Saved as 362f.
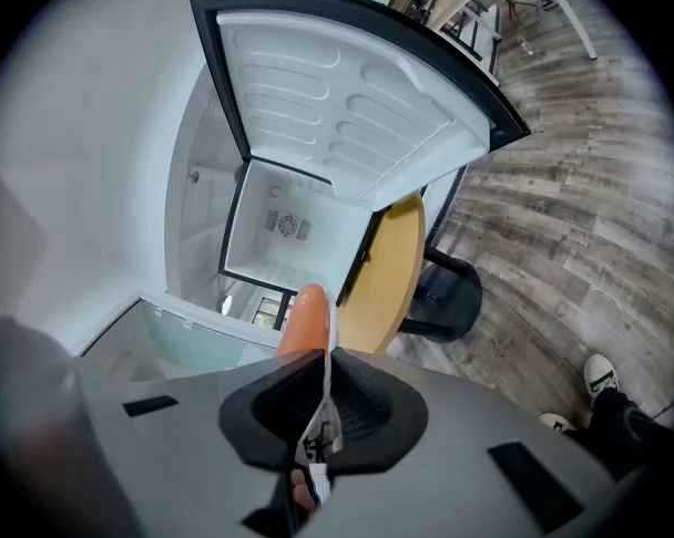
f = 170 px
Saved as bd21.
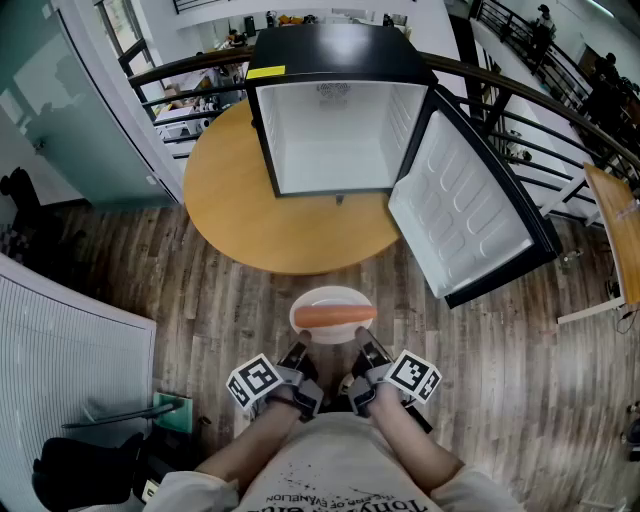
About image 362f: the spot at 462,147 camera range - 0.181 m
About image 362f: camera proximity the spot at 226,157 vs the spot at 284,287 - the spot at 284,287
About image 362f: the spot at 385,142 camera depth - 0.257 m
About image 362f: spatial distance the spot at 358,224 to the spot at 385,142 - 0.351 m
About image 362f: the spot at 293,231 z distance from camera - 0.712 m
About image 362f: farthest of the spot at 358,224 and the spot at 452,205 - the spot at 452,205
